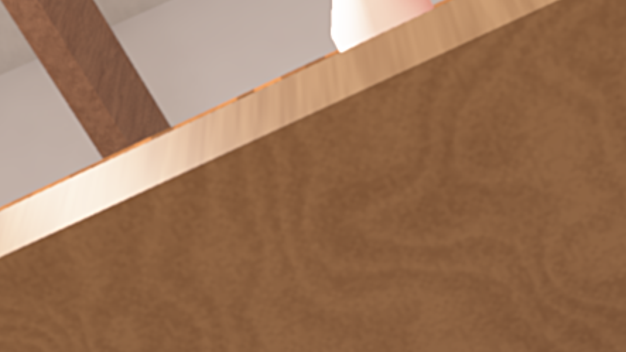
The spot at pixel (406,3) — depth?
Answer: ~45.9 in
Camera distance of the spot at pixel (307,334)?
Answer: ~10.6 in
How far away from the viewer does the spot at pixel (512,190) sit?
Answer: ~10.1 in
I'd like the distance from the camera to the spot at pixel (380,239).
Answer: ~10.3 in
